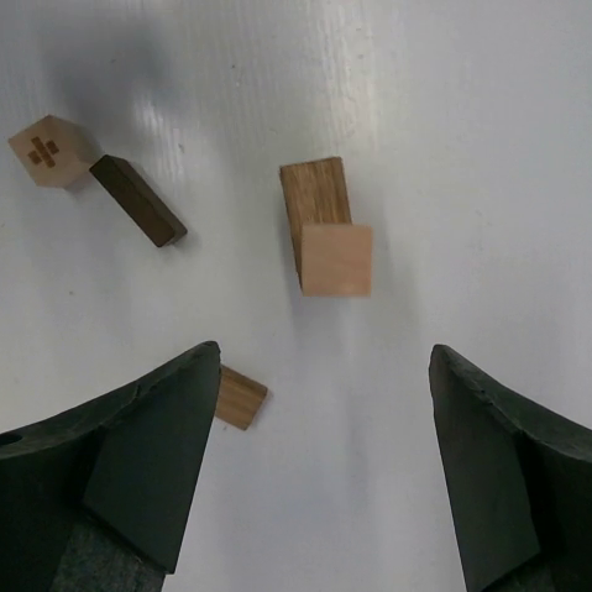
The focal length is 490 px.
- the dark brown block at <115, 173> sideways distance from gripper (millimetres): 125 left
- the tan cube at <52, 148> along-axis offset from the jaw tips (millimetres): 155
- the dark brown block at <115, 173> depth along approach from the gripper tips (millimetres): 148
- the tan cube at <52, 148> left-right relation to gripper: left
